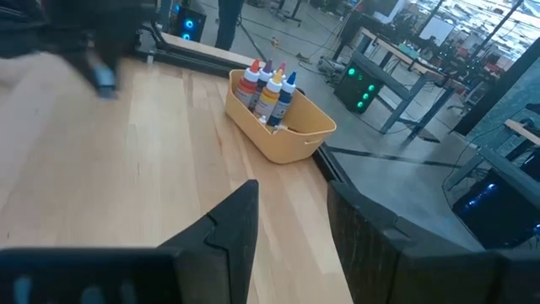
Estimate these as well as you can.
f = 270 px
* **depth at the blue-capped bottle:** 53 cm
